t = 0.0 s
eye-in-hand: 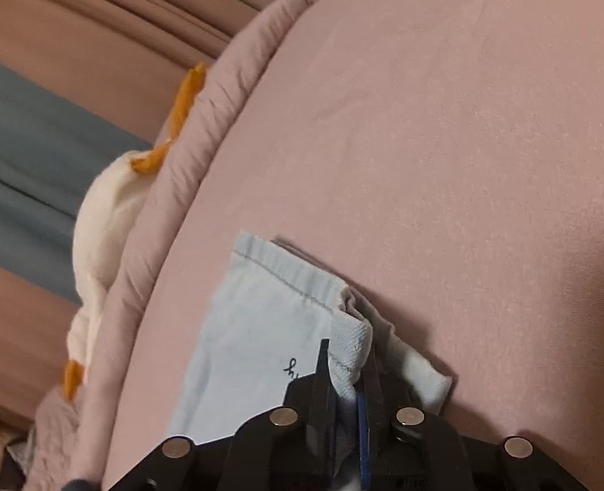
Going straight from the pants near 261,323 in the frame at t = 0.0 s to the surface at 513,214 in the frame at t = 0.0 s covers 5 inches.
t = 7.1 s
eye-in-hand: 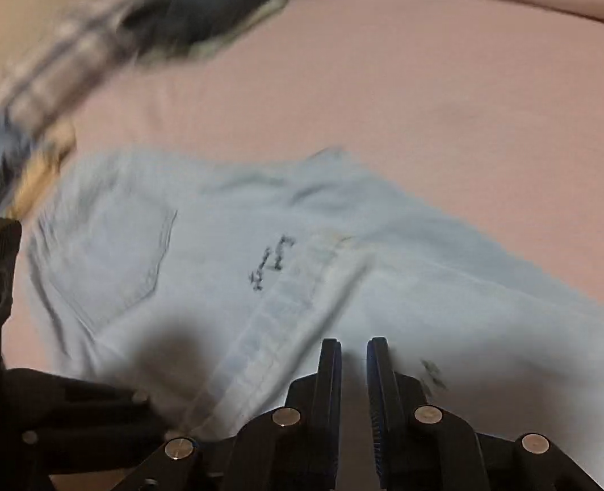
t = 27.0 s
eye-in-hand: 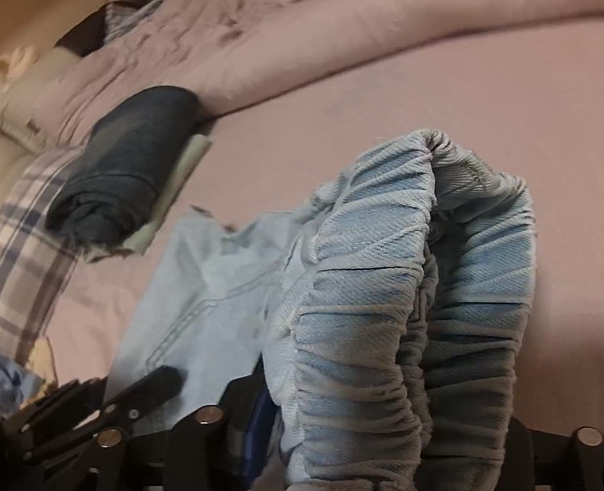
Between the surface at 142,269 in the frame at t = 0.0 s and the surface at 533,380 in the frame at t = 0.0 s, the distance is 25 inches.
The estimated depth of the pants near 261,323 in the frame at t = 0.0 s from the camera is 7 inches.
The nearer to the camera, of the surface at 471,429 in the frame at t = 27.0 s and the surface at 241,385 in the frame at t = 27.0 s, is the surface at 471,429 in the frame at t = 27.0 s.
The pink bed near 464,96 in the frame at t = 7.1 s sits 10 inches from the camera.
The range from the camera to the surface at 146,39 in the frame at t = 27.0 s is 34 inches.
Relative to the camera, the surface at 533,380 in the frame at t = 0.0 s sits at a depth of 3 inches.
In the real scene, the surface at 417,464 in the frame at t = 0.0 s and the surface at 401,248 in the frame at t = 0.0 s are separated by 3 inches, point to point.
